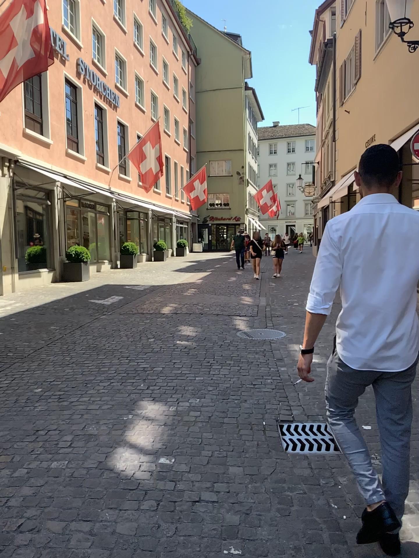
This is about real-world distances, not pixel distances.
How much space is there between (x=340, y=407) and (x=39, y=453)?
1987 mm

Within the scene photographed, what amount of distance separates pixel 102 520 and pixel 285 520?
0.89m

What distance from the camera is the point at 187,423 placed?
3.46m

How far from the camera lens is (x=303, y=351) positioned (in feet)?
6.88

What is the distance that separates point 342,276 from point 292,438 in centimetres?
170

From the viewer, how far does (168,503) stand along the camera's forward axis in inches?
94.3

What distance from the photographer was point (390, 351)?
1.90 meters

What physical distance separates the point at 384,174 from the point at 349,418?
1.07 meters

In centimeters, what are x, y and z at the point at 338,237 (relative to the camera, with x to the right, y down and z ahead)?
(52, -16, 189)

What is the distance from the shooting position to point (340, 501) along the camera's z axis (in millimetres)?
2439

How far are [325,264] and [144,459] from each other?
175cm

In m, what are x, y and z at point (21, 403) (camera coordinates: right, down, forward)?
(-1.59, 1.06, 3.93)

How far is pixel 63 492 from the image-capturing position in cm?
250

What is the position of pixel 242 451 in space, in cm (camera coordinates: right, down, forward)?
(21, 112, 301)

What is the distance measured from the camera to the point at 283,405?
3867 millimetres

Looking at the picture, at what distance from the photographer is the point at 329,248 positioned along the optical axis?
1.92 metres

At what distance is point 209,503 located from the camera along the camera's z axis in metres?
2.40
